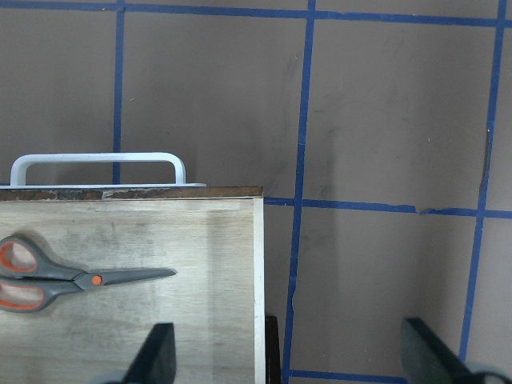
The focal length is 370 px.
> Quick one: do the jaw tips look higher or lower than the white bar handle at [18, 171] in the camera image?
Lower.
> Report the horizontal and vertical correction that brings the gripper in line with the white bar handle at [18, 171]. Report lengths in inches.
9.7 inches left and 2.4 inches up.
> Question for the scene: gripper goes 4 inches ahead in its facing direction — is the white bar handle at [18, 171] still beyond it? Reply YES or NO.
YES.
